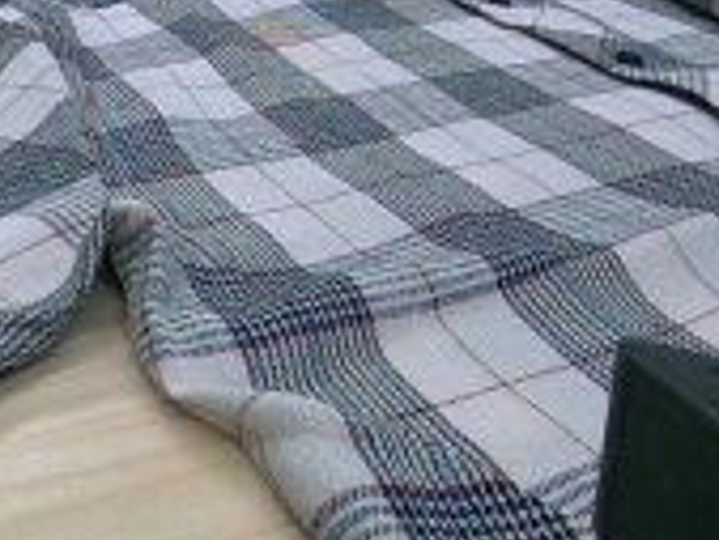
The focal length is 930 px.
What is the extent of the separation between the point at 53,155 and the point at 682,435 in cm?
23.1

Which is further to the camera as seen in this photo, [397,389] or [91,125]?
[91,125]

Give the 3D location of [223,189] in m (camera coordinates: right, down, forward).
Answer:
(-0.041, -0.024, 0.274)

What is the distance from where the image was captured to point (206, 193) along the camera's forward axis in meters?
0.269

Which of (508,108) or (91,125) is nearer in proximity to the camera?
(91,125)

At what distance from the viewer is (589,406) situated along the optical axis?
0.207 metres

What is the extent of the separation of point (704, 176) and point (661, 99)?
0.212 ft

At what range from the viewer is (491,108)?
348 millimetres

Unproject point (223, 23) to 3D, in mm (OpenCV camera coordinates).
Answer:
(-61, -109, 411)

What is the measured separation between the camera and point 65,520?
0.165m

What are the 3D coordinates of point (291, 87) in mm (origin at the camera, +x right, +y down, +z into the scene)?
(-27, -68, 352)

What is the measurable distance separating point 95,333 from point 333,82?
0.583ft

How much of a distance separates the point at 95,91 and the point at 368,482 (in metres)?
0.216

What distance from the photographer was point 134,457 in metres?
0.181

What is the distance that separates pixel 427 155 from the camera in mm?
308

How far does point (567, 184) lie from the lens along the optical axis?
0.977ft

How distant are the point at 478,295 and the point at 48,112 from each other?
0.158 meters

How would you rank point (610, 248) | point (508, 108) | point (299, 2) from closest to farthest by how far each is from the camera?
point (610, 248)
point (508, 108)
point (299, 2)

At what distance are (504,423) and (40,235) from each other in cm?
12.7

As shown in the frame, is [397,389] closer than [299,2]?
Yes

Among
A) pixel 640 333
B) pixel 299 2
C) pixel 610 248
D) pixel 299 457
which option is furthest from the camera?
pixel 299 2

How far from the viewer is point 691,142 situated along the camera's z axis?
330mm

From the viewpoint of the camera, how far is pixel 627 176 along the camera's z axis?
30.6cm
